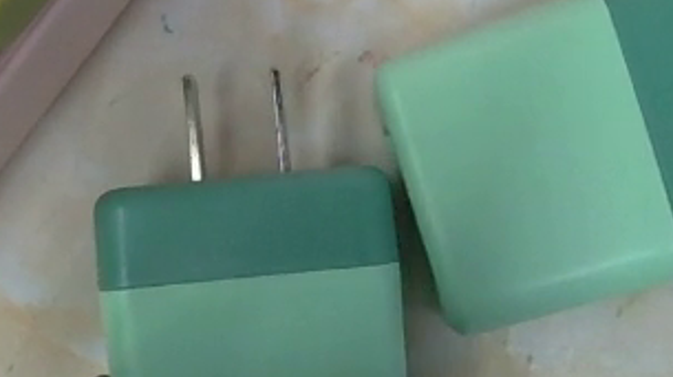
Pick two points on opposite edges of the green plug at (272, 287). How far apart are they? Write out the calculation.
Physical span ≈ 4.0 cm
Endpoints: (102, 301), (399, 278)
Span in pixels = √((399 - 102)² + (301 - 278)²) = 298 px
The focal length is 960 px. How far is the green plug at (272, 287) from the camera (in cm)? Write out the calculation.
Depth = focal length · physical span / span in pixels = 960 · 4.0 / 298 = 12.9 cm
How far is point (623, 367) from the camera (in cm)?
15.3
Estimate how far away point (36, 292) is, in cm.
15.6
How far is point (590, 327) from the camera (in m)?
0.153
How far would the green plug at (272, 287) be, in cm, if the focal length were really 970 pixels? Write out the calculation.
Depth = focal length · physical span / span in pixels = 970 · 4.0 / 298 = 13.0 cm
